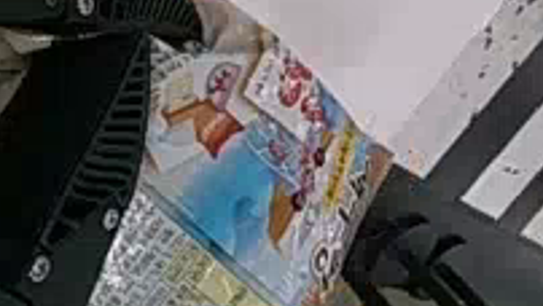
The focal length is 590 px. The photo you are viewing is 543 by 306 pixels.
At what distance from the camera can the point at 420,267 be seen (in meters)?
2.144

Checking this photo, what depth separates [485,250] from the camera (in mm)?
2683

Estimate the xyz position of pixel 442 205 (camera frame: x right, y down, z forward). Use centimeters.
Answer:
(65.7, 20.5, 220.7)

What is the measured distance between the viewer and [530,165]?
7.809 ft

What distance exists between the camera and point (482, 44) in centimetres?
170.9

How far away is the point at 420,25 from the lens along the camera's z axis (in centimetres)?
41.6

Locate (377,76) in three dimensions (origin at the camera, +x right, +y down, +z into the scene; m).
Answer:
(0.080, -0.057, 0.431)

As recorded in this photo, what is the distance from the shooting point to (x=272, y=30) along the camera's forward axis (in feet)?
1.184

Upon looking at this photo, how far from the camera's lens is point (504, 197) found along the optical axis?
2440 mm

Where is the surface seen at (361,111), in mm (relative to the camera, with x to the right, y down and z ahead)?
(70, -32, 446)

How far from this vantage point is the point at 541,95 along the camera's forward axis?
81.82 inches

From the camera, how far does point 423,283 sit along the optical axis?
2.108 m

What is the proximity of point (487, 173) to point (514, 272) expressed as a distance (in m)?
1.103

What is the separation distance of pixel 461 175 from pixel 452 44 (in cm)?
179.9
